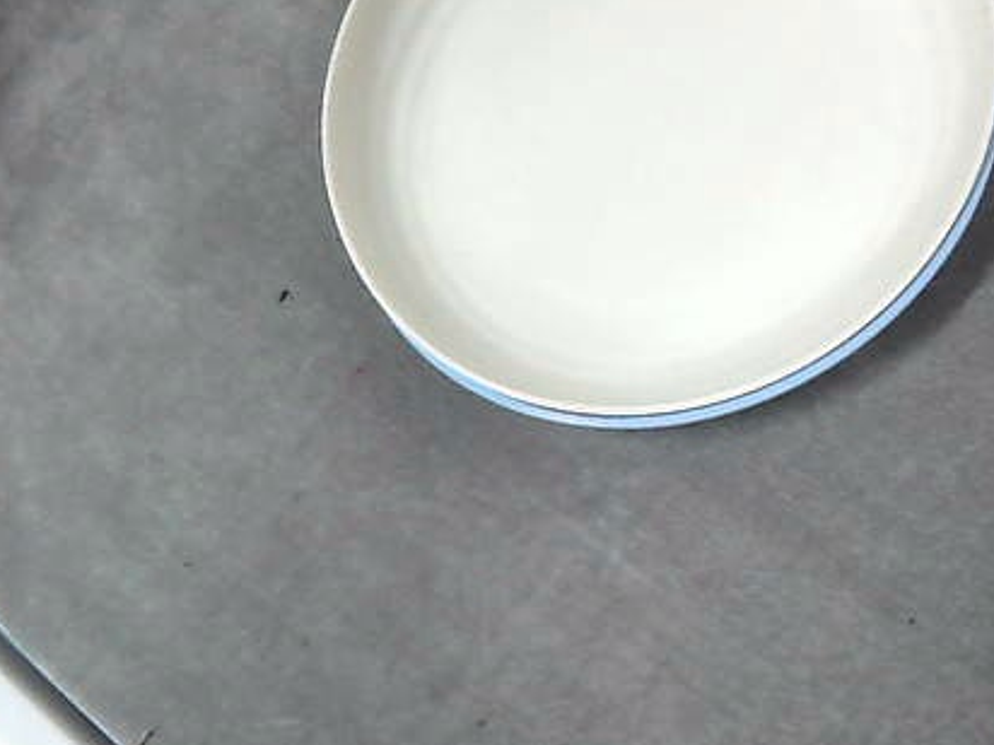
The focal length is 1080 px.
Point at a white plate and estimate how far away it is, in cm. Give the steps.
Location: (669, 169)
Edge pixels: (326, 190), (985, 190)
Size in the image = 985 − 326 = 659 px
True size ≈ 19.7 cm
Distance from the camera = focal length × true size / size in the image = 1080 × 19.7 / 659 = 32.3 cm
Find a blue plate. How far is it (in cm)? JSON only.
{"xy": [705, 413], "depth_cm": 31.2}
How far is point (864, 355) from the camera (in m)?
0.322
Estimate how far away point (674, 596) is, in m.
0.321
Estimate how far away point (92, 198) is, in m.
0.418
